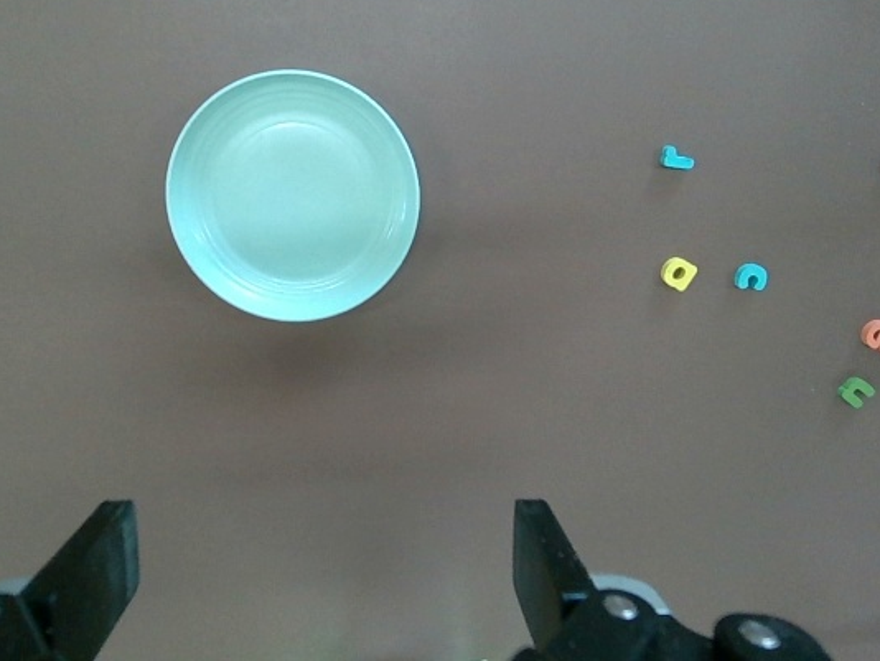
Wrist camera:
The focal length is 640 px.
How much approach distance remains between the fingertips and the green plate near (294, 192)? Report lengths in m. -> That'd be 0.366m.
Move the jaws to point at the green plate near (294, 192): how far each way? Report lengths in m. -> The offset is 0.050m left and 0.096m up.
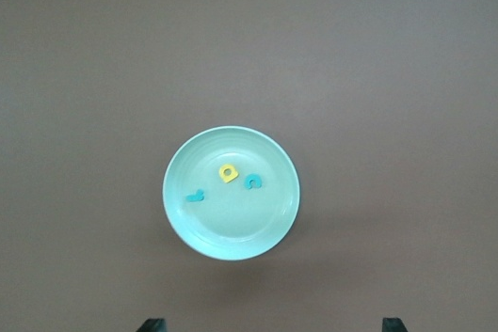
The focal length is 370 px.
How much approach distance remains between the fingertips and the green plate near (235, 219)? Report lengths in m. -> That'd be 0.394m.
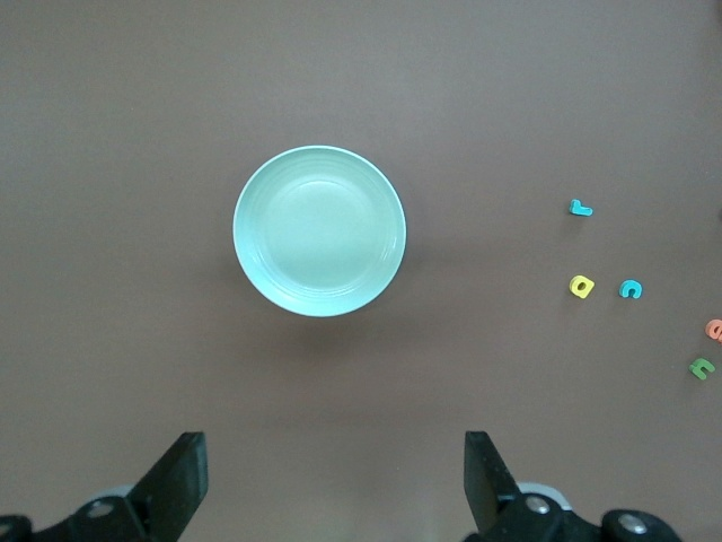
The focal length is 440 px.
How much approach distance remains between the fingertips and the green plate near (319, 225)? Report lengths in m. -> That'd be 0.367m.
